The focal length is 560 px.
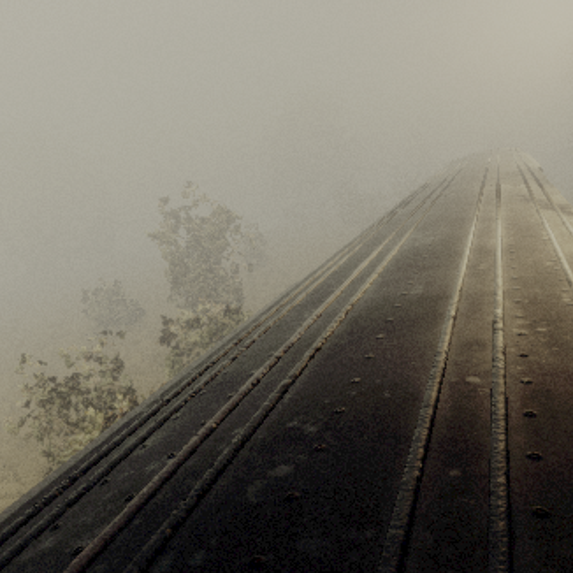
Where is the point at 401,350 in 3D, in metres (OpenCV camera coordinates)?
(0.68, 0.38, 3.25)

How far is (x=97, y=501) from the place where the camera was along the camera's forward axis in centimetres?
260

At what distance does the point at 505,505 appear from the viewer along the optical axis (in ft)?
5.75

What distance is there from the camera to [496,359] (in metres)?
2.86

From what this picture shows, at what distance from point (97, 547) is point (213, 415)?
44.3 inches

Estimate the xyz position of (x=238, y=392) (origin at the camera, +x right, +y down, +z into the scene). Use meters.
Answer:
(-0.28, 0.62, 3.29)

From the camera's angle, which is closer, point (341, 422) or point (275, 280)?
point (341, 422)

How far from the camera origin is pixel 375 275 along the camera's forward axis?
532 cm

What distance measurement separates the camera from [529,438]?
2168 millimetres

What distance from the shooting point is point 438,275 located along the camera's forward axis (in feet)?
15.8

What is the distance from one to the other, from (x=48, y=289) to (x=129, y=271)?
822 centimetres

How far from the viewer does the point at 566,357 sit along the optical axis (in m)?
2.87

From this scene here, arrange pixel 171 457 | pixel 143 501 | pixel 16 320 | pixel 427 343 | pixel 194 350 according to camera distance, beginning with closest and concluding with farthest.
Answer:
pixel 143 501 < pixel 171 457 < pixel 427 343 < pixel 194 350 < pixel 16 320

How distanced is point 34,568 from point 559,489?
196cm

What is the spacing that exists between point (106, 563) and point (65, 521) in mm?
628

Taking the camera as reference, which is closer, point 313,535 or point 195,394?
point 313,535

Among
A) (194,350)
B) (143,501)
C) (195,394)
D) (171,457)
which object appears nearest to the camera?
(143,501)

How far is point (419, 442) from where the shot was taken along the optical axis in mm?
2179

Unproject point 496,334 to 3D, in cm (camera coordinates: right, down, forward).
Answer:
(122, 28, 320)

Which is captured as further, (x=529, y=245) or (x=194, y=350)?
(x=194, y=350)

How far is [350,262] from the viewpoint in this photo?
22.6 ft
